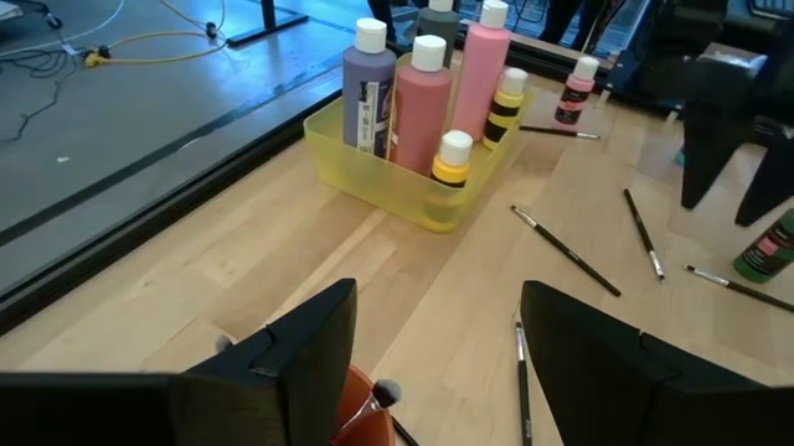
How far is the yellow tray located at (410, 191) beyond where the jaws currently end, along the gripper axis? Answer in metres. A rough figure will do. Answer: 0.27 m.
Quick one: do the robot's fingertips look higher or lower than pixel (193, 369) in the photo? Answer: Higher.
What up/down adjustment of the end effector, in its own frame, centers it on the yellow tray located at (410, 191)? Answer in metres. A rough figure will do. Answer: Down 0.04 m.
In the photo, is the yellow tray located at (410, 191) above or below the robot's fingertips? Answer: Above.
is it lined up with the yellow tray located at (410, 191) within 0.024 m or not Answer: No.
